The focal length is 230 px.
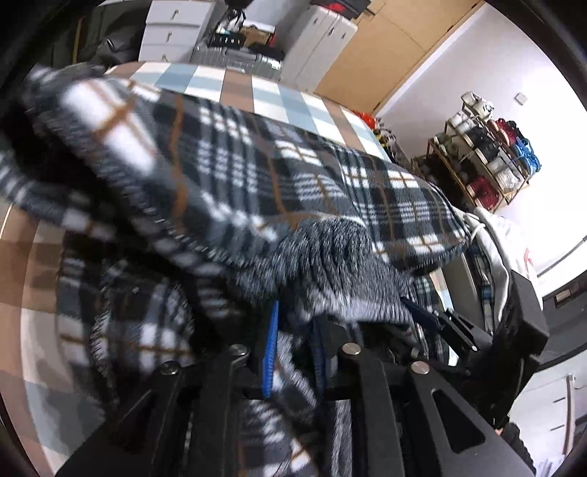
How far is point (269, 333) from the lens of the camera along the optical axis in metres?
0.088

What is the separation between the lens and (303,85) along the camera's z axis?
1179 millimetres

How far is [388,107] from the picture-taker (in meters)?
1.799

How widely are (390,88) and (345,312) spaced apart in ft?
7.824

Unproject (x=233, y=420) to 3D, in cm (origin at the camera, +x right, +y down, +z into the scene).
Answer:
(-1.6, 4.6, 4.8)

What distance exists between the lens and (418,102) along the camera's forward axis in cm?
150.4

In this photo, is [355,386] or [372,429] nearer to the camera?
[372,429]

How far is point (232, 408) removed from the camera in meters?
0.052

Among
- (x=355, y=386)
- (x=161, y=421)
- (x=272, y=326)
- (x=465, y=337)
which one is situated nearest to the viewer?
(x=161, y=421)

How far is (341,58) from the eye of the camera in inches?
52.93

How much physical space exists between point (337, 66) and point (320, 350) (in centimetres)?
211.3

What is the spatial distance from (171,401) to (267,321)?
0.177 feet

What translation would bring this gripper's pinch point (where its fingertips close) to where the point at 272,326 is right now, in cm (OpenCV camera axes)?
(-0.9, -0.3, -3.8)

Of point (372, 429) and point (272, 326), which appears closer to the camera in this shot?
point (372, 429)

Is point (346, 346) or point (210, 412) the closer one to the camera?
point (210, 412)

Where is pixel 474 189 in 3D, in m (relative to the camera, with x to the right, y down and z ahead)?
(1.111, -0.382, 1.034)

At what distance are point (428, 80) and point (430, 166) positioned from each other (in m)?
0.957

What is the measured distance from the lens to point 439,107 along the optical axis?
1.325 m

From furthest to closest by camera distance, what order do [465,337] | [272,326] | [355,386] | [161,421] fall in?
[465,337]
[272,326]
[355,386]
[161,421]

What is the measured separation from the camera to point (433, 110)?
1.381 meters

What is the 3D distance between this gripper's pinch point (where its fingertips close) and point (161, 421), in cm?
9.7

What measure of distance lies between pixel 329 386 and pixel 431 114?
7.023ft

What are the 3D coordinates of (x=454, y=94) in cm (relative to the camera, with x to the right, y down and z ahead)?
(130.8, -128.2, 116.4)

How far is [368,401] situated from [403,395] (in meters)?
0.020

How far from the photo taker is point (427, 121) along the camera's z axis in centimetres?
146.2

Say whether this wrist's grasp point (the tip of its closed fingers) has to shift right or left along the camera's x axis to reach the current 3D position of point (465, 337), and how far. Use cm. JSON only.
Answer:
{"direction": "right", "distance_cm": 14.7}
